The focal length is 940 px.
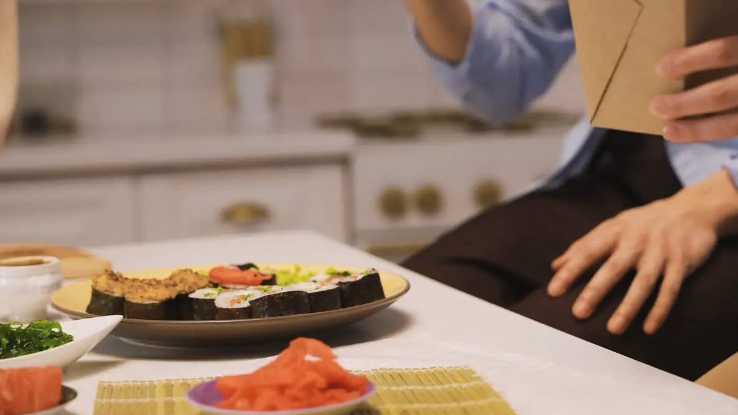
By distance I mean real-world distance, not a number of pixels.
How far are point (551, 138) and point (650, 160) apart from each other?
4.03 feet

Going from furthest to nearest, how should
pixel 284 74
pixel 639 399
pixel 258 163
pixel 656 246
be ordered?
pixel 284 74
pixel 258 163
pixel 656 246
pixel 639 399

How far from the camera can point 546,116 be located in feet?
8.87

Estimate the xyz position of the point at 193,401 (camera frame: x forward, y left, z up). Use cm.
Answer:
(57, 11, -12)

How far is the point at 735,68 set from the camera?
2.51 feet

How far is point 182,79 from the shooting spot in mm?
2858

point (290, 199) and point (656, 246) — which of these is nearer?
point (656, 246)

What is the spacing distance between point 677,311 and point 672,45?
41cm

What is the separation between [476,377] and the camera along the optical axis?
0.67m

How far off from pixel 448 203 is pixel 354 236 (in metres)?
0.27

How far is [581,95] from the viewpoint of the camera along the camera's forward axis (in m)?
3.04

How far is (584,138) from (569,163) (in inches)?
1.9

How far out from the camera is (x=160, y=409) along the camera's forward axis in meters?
0.62

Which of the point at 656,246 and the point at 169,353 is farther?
the point at 656,246

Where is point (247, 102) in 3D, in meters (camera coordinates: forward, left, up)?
(2.76, 0.36, 0.31)

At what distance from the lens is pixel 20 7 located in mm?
2742

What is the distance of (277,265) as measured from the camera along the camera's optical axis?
3.37 feet

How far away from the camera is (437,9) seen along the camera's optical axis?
53.7 inches

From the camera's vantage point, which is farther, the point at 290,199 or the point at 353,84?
the point at 353,84

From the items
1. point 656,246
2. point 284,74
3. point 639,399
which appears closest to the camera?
point 639,399

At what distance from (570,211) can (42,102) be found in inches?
78.1

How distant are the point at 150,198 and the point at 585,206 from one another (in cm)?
138

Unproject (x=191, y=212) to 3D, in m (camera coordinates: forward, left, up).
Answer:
(2.41, 0.46, -0.01)
